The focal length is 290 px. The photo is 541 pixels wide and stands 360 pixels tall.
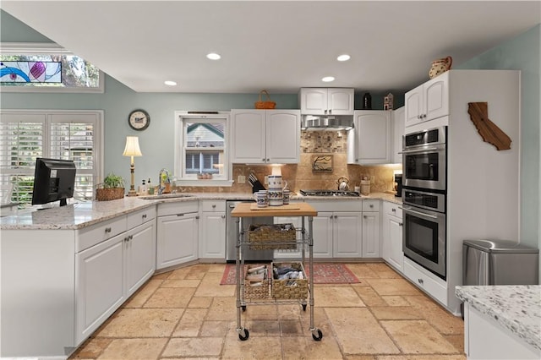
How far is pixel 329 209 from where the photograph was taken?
386 centimetres

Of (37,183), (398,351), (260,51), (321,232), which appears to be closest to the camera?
(398,351)

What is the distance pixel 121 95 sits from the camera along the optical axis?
4.46m

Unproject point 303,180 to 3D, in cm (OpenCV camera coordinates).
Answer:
(52, 1, 452)

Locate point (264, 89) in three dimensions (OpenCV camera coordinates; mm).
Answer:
(-93, -1326, 4242)

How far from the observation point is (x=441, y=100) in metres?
2.54

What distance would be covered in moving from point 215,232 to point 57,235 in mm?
2144

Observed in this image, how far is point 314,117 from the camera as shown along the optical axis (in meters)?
4.10

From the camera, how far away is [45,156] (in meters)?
4.38

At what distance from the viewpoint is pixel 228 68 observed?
3.37 metres

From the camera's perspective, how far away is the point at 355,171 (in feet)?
15.0

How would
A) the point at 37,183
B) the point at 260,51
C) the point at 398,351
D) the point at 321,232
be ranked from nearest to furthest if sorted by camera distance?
the point at 398,351, the point at 37,183, the point at 260,51, the point at 321,232

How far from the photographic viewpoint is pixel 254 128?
414cm

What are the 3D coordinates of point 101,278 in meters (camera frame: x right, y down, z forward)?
(-1.27, 0.74, 2.18)

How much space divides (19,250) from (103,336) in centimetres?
87

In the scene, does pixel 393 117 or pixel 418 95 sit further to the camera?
pixel 393 117

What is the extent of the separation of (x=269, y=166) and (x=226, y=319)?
99.1 inches

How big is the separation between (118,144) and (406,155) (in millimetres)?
4036

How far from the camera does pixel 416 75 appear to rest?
3.60m

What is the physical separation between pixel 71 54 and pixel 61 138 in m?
1.39

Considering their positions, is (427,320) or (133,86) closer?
(427,320)

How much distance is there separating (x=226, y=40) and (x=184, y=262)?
2660 millimetres

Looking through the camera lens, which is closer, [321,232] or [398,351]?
[398,351]
